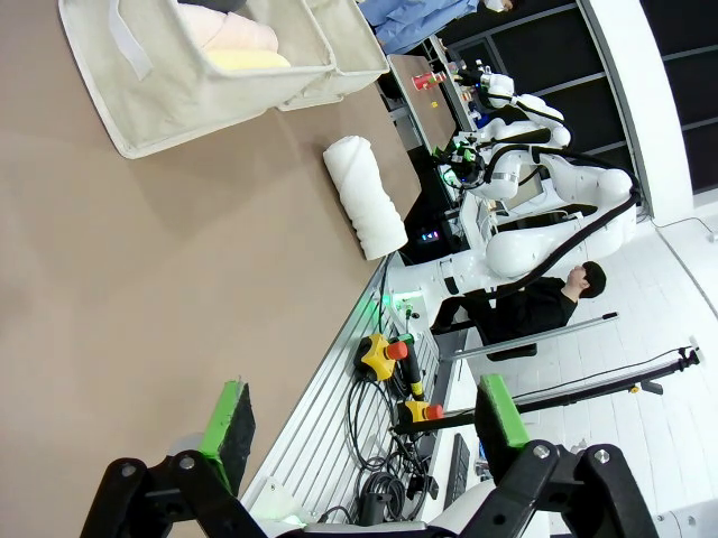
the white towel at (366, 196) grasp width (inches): 3
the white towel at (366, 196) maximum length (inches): 8
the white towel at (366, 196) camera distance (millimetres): 657
